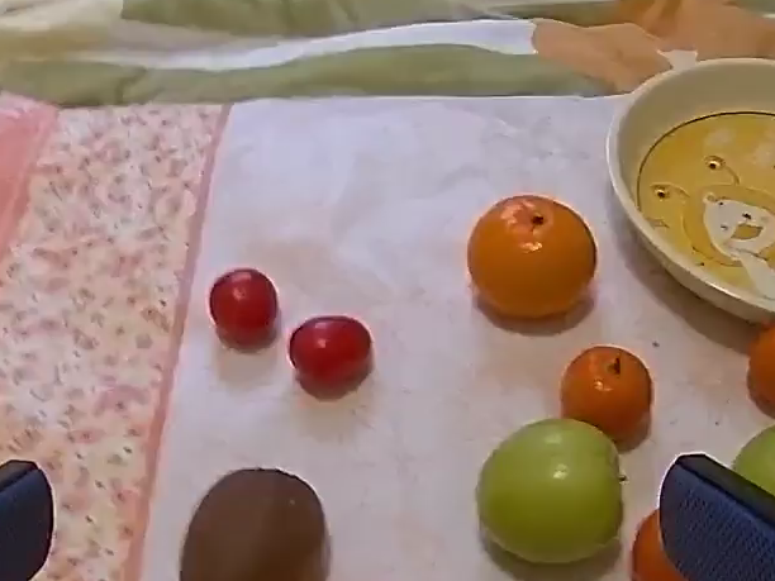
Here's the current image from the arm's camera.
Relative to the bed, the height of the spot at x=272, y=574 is 26 millimeters.
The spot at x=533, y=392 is 0 millimeters above the bed.
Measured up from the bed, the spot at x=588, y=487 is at 42 millimeters.
